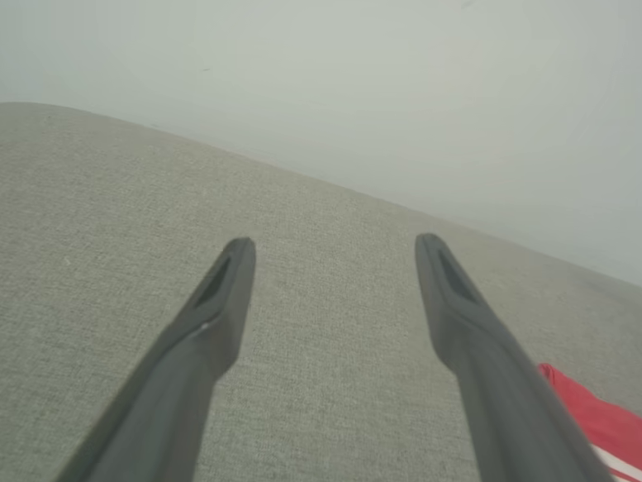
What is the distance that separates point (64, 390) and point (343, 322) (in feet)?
0.536

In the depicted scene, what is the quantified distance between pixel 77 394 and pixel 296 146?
1.669 feet

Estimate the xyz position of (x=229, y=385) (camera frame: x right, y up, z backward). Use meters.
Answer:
(-0.048, -0.077, -0.224)

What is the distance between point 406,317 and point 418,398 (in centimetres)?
7.0

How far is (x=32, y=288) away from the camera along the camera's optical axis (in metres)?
0.237

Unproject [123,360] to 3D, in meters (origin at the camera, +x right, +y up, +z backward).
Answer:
(-0.101, -0.061, -0.218)

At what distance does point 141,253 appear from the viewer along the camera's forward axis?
0.285 metres

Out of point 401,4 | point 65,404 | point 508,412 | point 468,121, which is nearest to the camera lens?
point 508,412

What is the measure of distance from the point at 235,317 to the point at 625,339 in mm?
455

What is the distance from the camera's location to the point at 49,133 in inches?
15.50

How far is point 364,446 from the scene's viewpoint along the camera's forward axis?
0.726 ft

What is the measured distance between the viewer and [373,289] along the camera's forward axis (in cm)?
32.9

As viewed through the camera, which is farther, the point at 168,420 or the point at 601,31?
the point at 601,31

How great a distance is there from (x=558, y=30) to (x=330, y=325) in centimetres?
55.9

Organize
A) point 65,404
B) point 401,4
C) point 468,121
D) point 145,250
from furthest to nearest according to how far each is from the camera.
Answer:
point 468,121 > point 401,4 > point 145,250 > point 65,404

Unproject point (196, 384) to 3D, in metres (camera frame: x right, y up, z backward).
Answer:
(-0.021, -0.024, -0.071)

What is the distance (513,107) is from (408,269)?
15.48 inches

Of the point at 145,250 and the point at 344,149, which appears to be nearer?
the point at 145,250

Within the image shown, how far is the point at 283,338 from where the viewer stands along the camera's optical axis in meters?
0.260

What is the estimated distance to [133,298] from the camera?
251 millimetres

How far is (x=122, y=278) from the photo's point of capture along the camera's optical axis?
0.262 metres

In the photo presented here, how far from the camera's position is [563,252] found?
2.410 feet

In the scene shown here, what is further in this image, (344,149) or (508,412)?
(344,149)
